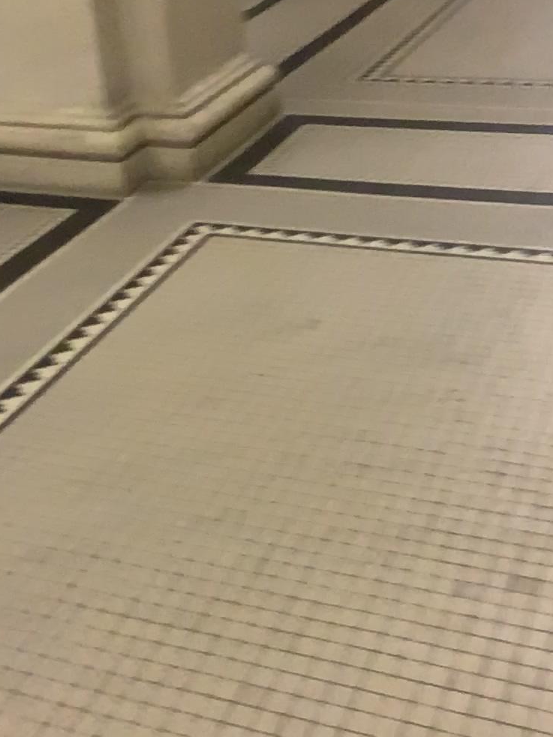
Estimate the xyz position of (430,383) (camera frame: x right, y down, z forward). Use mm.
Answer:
(348, 35, 2732)

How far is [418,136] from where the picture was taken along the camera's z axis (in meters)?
4.26

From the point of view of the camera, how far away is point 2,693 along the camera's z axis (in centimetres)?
191

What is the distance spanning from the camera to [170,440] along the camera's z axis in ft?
8.45

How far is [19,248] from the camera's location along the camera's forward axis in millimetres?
3608

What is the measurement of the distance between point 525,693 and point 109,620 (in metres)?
0.70

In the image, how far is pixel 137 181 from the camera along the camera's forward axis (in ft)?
13.2

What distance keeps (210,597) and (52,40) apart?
98.1 inches

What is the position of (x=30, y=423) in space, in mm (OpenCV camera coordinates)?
(-551, 123, 2674)

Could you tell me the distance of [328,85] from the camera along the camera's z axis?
15.7 feet

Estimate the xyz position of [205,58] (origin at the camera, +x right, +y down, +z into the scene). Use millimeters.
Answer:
(-247, -1069, 4124)

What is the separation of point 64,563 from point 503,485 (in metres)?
0.86

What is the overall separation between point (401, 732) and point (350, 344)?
4.22 feet

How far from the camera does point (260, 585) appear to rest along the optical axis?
2.12 m

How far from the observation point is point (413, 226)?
3.57 meters

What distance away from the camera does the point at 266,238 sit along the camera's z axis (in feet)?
11.7
